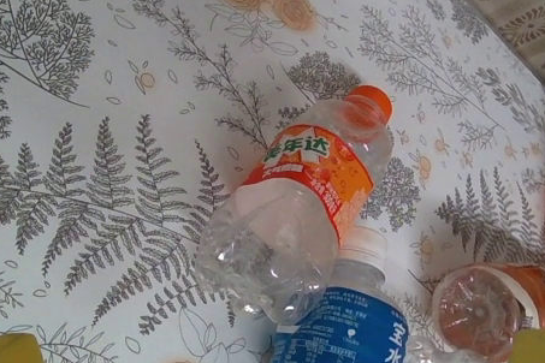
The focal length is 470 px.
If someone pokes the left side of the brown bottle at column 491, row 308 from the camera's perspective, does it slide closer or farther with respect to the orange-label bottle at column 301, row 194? farther
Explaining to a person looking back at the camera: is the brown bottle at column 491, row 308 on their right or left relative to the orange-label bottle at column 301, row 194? left
